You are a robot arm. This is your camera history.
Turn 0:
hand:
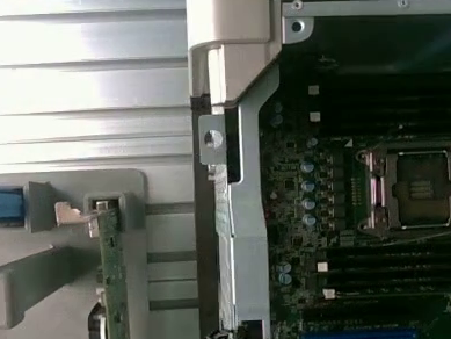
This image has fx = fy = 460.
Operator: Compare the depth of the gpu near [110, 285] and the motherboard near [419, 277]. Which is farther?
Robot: the motherboard
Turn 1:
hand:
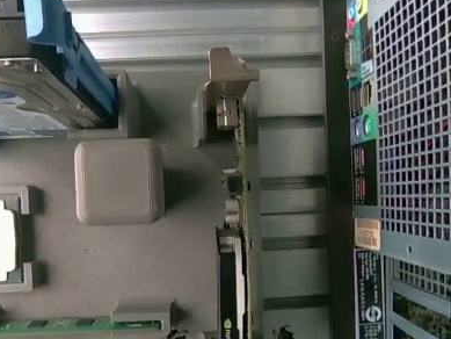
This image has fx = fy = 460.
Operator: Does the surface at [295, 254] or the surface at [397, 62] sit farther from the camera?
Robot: the surface at [295, 254]
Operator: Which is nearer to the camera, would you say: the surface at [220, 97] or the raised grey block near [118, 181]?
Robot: the raised grey block near [118, 181]
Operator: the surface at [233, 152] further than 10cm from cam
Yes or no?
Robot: yes
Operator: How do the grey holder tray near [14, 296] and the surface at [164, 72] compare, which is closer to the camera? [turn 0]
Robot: the grey holder tray near [14, 296]
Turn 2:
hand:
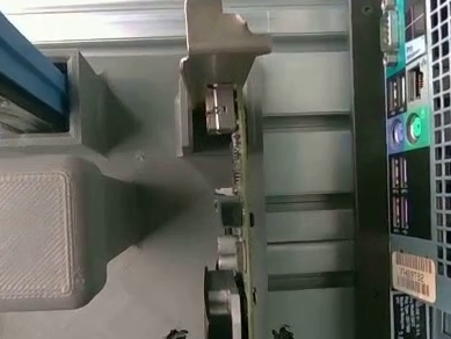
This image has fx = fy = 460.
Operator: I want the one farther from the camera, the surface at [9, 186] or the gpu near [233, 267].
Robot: the gpu near [233, 267]
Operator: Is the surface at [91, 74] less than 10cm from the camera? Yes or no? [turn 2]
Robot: no
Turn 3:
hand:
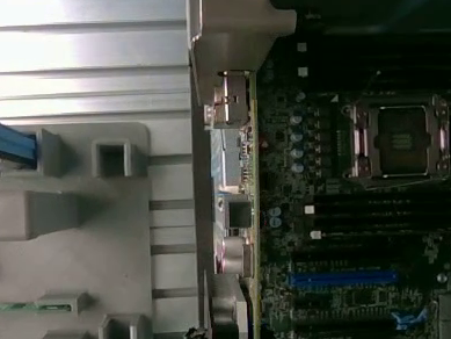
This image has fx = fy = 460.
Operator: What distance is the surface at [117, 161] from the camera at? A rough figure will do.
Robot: 38cm
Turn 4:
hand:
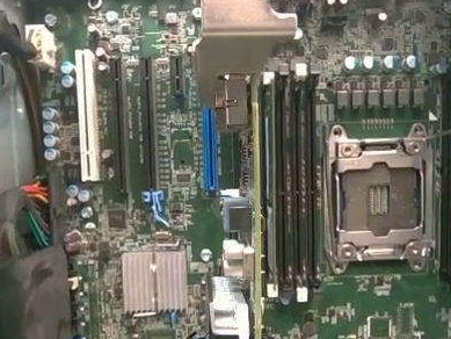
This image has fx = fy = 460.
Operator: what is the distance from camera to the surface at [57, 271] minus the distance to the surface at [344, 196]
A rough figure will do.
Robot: -4cm
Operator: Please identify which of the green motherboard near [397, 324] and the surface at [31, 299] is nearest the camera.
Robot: the surface at [31, 299]
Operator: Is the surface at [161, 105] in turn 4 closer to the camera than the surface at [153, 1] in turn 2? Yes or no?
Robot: no
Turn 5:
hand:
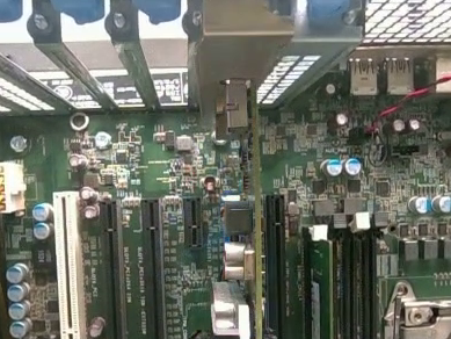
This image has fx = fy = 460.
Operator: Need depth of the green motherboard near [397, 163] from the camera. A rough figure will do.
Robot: 24cm
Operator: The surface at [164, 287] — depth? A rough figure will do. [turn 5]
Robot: 23cm
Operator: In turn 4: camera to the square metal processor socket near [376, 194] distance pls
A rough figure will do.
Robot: 32cm
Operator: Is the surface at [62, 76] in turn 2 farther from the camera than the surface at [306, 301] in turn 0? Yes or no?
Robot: no
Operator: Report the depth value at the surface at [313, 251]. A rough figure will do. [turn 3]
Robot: 39cm
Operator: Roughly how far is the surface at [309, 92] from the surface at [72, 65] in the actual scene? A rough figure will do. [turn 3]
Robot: 21cm
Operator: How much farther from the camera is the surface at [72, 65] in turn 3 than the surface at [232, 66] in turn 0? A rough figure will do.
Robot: 19cm
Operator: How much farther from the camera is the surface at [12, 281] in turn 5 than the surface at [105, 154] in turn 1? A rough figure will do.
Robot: 6cm
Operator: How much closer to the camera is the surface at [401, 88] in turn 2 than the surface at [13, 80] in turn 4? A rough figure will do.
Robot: 7cm
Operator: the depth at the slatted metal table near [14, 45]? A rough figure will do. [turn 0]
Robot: 38cm
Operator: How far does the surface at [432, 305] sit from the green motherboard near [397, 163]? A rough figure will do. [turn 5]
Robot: 8cm
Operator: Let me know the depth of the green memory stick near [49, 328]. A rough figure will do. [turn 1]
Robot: 26cm
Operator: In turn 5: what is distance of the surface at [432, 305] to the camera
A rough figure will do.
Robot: 23cm
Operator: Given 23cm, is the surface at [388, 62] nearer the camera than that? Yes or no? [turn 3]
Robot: no
